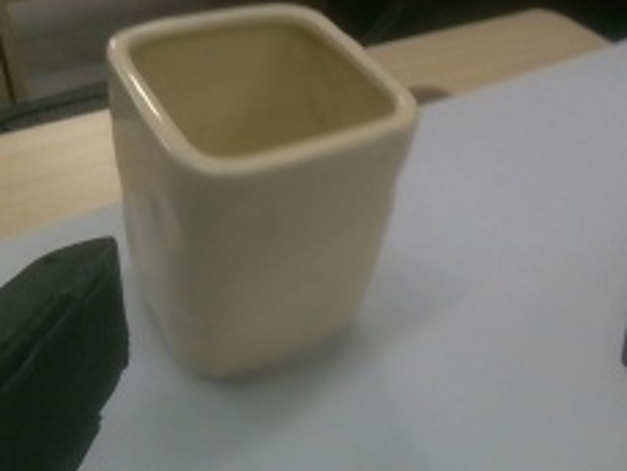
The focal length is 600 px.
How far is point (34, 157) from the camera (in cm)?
33.4
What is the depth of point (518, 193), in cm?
33.9
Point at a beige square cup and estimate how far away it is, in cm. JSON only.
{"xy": [264, 121], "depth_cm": 23.8}
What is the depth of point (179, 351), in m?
0.223
